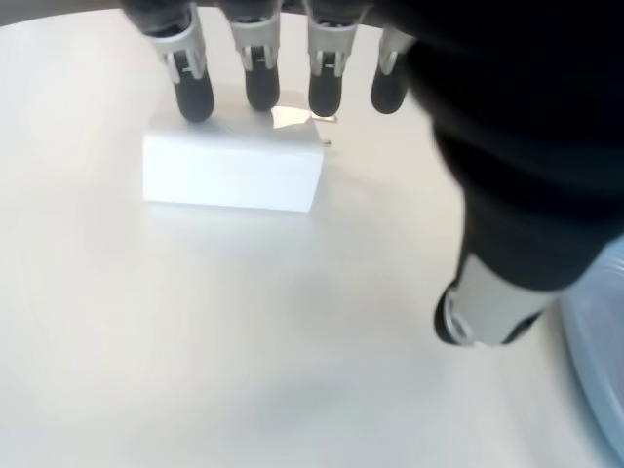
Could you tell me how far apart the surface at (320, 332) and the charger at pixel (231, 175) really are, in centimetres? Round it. 6
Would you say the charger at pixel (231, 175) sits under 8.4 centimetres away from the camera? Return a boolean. false
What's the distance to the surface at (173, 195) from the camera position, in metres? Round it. 0.13
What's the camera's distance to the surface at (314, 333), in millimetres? 107
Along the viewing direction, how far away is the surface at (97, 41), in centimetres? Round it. 25
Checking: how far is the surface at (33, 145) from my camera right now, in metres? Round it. 0.14
